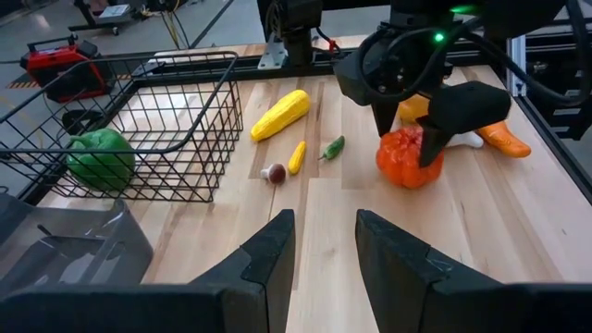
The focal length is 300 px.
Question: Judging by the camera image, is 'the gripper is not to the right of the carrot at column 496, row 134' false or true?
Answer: true

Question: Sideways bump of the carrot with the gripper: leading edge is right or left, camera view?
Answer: right

